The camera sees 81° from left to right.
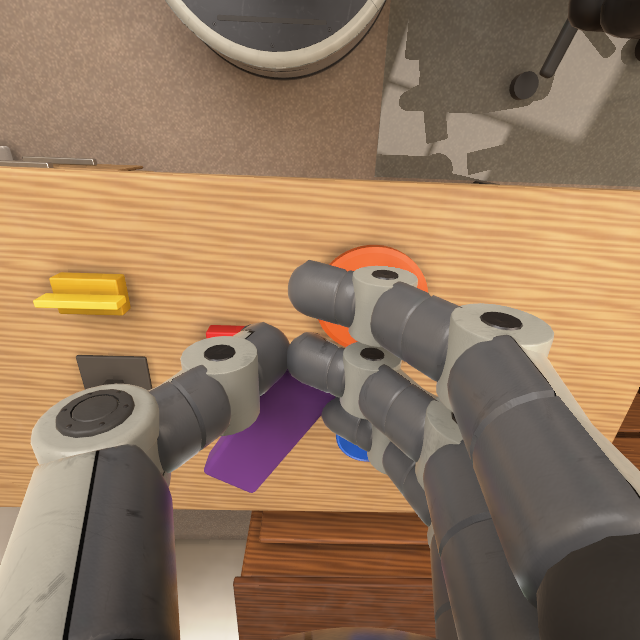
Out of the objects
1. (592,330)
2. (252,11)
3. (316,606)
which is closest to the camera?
(592,330)

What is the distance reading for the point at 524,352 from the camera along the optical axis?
7.6 centimetres

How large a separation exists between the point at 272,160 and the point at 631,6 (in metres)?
0.90

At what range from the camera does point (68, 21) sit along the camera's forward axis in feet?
3.41

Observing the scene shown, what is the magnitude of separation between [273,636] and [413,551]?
14.06 inches

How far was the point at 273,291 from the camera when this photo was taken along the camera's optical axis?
0.60 meters

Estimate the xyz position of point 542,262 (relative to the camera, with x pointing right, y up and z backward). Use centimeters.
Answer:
(35.0, 9.0, -58.8)

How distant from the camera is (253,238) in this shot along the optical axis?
56.6 centimetres

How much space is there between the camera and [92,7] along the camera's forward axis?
102.7cm

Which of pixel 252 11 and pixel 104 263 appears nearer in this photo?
pixel 104 263

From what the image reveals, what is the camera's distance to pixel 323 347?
141 millimetres

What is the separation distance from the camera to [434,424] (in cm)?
10.2

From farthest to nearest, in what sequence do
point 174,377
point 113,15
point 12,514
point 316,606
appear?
1. point 12,514
2. point 113,15
3. point 316,606
4. point 174,377

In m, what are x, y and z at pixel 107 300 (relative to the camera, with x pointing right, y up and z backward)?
(-0.313, 0.029, -0.550)

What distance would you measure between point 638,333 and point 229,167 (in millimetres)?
1137

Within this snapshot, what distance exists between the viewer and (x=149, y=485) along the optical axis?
83 millimetres

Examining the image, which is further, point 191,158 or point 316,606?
point 191,158

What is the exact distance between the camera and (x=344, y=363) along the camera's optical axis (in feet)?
0.44

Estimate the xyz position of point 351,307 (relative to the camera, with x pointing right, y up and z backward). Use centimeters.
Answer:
(1.0, 0.4, -12.2)

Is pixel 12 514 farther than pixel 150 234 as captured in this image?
Yes

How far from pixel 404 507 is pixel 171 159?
1199mm

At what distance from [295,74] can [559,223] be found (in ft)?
2.58

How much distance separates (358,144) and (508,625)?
1.28 meters
